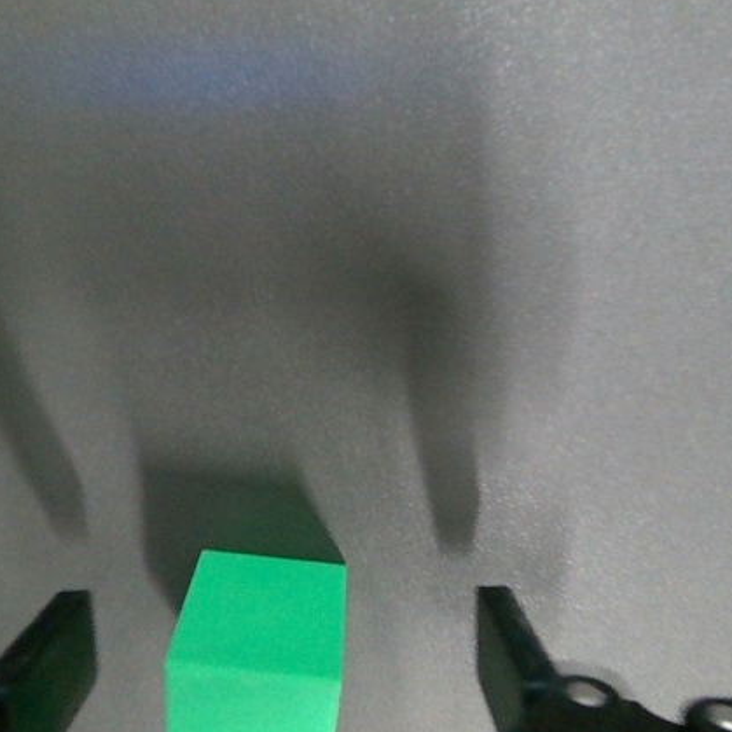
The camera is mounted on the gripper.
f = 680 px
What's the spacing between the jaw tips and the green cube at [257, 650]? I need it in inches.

1.3 in

